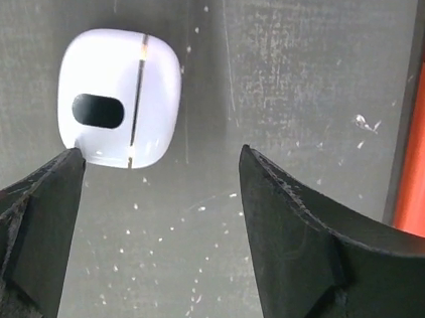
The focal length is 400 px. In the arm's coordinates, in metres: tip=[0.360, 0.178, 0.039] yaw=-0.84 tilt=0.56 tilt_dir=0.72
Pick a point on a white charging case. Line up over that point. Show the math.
White charging case: at (119, 98)
Spot straight below the gripper: (161, 155)
Error right in the image ≈ -0.015 m
Error up in the image ≈ 0.023 m
Image right, in the arm's axes = (cos(yaw), sin(yaw)) = (cos(-0.84), sin(-0.84)) = (0.667, -0.745)
Image up, in the arm's axes = (-sin(yaw), cos(yaw)) = (0.745, 0.667)
Move = error right * image right + error up * image up = -0.015 * (0.667, -0.745) + 0.023 * (0.745, 0.667) = (0.007, 0.027) m
New position = tip + move = (0.360, 0.178) + (0.007, 0.027) = (0.367, 0.205) m
Length of the move = sqrt(0.007^2 + 0.027^2) = 0.028 m
Already lined up (within 0.02 m)? 0.028 >= 0.02, so no
